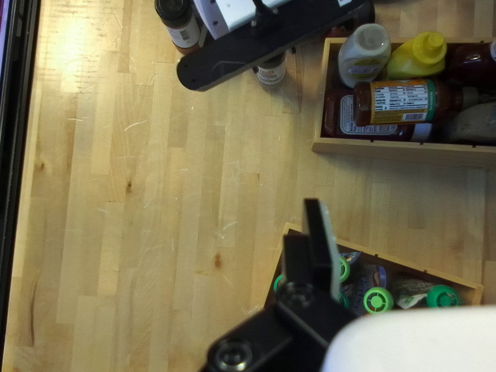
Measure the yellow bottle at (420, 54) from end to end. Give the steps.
Real size ≈ 6.8 cm
Edges: (389, 58), (445, 52)
Size in pixels = √((445 - 389)² + (58 - 52)²) = 56 px
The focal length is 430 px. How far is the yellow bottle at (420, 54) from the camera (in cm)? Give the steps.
Distance = focal length · real size / size in pixels = 430 · 6.8 / 56 = 52.2 cm
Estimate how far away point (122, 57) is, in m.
0.654
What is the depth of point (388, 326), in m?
0.090
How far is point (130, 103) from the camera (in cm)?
65.0
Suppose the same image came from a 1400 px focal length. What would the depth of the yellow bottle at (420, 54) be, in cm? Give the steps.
Distance = focal length · real size / size in pixels = 1400 · 6.8 / 56 = 170.0 cm
